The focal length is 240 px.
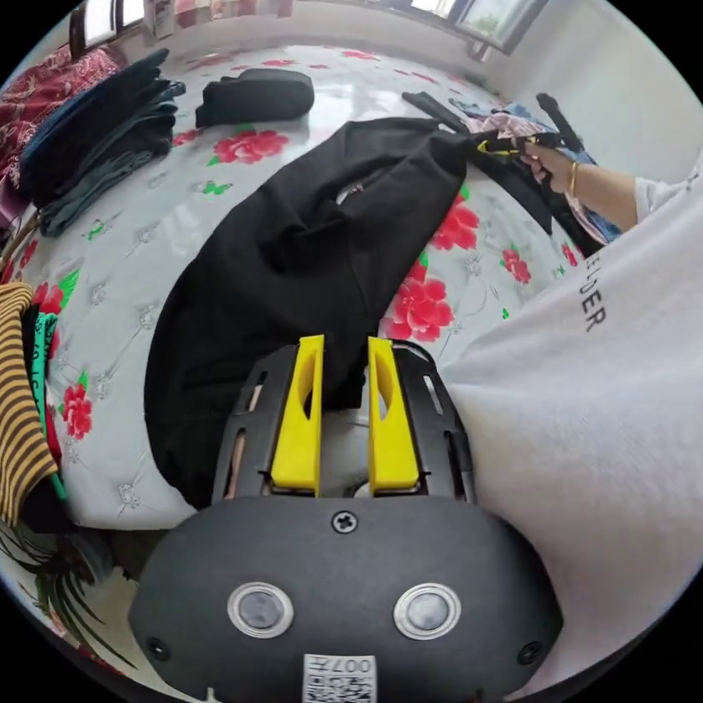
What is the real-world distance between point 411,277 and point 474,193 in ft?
1.028

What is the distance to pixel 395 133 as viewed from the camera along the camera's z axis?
387mm

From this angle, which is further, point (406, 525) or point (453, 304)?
point (453, 304)

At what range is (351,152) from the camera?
347 mm

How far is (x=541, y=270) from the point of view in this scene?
1.310 ft

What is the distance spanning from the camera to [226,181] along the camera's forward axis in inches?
11.64

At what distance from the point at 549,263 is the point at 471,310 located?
0.350 metres

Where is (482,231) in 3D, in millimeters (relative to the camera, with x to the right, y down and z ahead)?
(253, -226, 374)

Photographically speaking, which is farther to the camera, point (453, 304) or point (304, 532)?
point (453, 304)

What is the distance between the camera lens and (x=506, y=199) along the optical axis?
440mm

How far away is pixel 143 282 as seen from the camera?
0.238 metres

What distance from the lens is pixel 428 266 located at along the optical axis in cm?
32.6

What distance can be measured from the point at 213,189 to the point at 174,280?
176mm

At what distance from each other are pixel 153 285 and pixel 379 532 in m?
0.359

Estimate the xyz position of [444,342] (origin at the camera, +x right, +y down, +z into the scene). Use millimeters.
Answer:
(123, -11, 299)

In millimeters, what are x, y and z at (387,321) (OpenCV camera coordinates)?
(45, -37, 292)

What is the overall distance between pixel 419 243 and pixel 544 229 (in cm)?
47.8

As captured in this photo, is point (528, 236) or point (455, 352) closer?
point (455, 352)

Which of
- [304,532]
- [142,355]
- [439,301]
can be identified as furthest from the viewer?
[439,301]

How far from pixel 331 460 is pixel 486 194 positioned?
1.995 feet

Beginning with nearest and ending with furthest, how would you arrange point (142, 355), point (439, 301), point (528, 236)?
point (142, 355) < point (439, 301) < point (528, 236)

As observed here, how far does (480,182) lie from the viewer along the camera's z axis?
1.386 ft

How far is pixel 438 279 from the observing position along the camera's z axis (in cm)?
32.4
